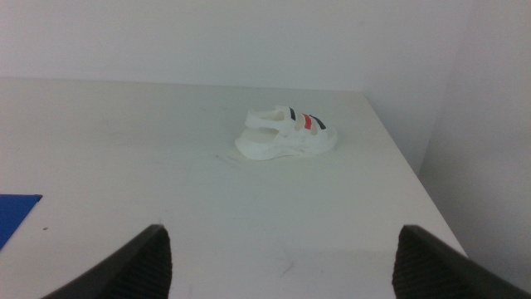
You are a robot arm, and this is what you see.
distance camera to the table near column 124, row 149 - 17.9 inches
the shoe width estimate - 2.4 inches
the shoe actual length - 4.2 inches
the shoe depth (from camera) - 17.8 inches
